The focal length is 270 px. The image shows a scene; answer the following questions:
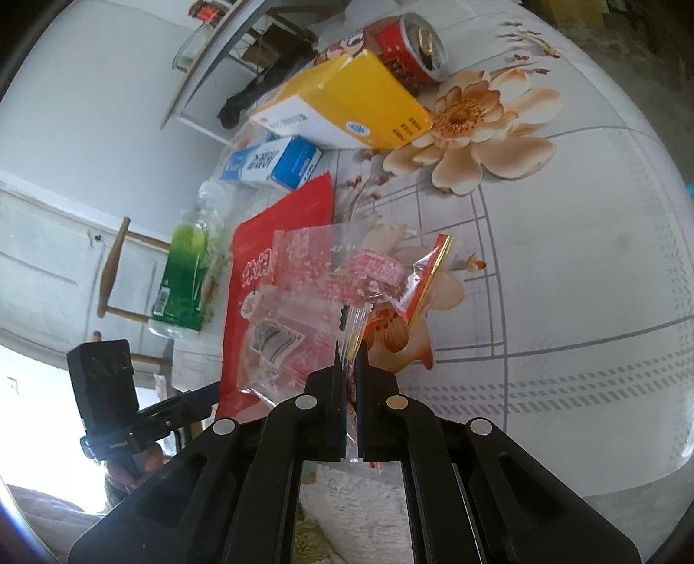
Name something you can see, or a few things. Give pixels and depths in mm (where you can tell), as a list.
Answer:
- white tablecloth (564, 269): 80 mm
- red can (412, 47)
- clear pink snack wrapper (329, 282)
- yellow-and-white box (347, 103): 122 mm

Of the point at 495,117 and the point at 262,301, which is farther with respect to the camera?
the point at 262,301

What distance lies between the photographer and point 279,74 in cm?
74.7

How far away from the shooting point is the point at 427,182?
0.442 feet

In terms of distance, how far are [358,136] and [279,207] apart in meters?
0.090

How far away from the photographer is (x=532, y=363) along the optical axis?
0.265ft

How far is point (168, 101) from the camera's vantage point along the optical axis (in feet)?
3.250

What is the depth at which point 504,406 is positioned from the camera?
83mm

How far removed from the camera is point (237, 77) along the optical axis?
3.570 ft

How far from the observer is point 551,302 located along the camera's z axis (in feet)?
0.267

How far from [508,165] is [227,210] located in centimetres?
36.4

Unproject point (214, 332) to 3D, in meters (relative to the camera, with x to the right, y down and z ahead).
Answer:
(-0.155, 0.052, 0.266)

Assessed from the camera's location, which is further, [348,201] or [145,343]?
[145,343]

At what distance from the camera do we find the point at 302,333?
135 millimetres

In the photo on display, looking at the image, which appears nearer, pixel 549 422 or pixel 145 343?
pixel 549 422

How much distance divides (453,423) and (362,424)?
0.027 meters

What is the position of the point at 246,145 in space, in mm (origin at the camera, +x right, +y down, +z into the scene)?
(-201, -261, 420)

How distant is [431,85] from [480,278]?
15.3cm
